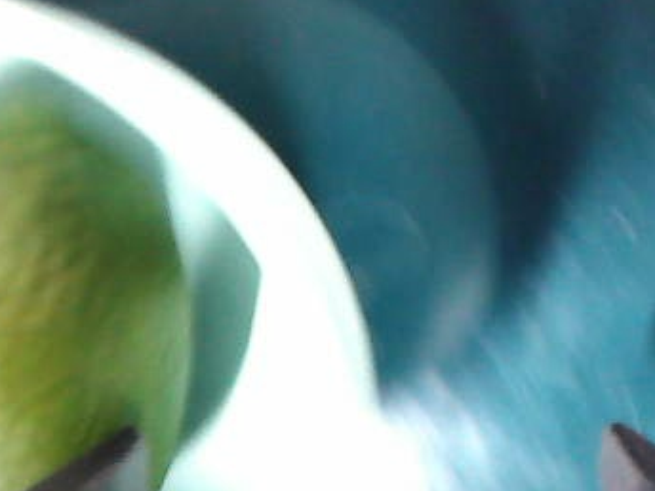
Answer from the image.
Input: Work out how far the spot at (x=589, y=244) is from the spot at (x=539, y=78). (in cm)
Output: About 2.7 centimeters
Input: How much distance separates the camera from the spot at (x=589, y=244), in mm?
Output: About 133 millimeters
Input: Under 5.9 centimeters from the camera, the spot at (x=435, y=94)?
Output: No
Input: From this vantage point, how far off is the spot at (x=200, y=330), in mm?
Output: About 151 millimeters
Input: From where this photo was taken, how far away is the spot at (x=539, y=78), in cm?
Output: About 12.8 centimeters
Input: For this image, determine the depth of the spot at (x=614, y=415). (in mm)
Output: About 140 millimeters
